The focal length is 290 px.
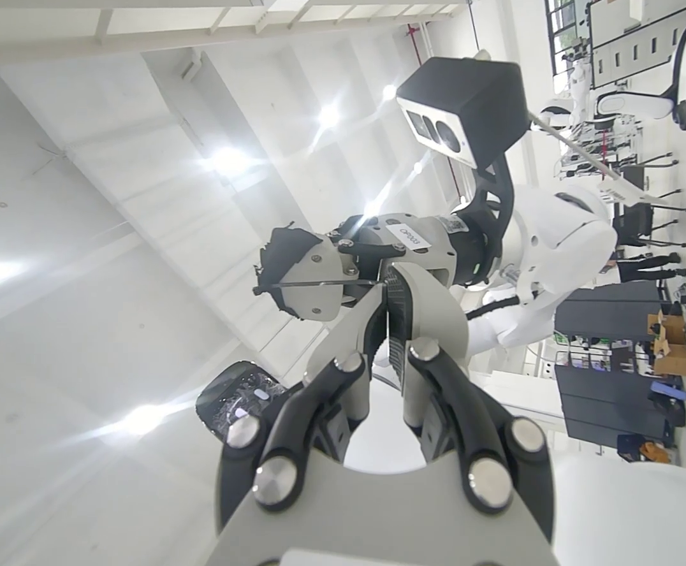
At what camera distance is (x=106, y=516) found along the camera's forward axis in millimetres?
2644

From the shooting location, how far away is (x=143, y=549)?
2859 millimetres

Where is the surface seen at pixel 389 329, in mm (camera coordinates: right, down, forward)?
(21, 20, 122)

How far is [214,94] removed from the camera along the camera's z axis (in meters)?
3.27

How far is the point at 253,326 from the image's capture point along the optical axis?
3.32 m

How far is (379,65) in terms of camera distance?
16.447ft

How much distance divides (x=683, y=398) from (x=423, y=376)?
361.9 cm

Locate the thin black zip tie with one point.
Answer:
[318, 281]

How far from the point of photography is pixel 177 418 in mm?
3058

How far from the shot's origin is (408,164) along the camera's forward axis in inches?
225.10

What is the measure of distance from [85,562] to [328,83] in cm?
565.8

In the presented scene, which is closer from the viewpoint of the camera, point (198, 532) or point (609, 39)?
point (609, 39)

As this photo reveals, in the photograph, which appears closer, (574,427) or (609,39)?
(609,39)

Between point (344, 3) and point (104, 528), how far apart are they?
581.5 centimetres

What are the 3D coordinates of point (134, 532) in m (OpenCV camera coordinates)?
(-1.741, 2.145, 2.785)

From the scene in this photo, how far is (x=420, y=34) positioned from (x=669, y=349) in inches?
256.80

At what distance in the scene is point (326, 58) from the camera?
167.19 inches
